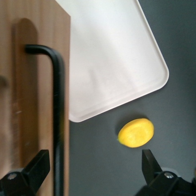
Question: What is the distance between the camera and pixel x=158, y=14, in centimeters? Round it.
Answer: 34 centimeters

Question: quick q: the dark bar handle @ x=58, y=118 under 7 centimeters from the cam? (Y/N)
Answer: N

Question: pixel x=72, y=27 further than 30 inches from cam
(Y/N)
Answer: N

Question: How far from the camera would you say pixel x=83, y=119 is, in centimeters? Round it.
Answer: 41 centimeters

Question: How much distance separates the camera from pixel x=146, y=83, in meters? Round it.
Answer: 0.36 meters

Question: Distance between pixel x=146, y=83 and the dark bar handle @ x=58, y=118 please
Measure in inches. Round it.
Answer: 11 inches

